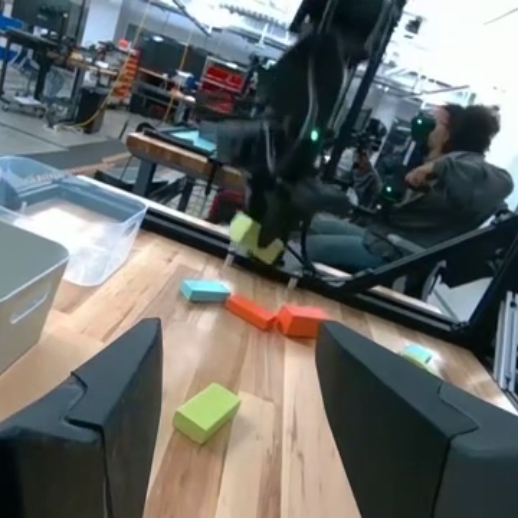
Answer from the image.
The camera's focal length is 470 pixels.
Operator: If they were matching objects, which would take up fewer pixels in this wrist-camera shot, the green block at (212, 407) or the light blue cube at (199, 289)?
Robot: the light blue cube
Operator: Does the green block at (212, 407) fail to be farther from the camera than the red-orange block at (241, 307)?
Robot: yes
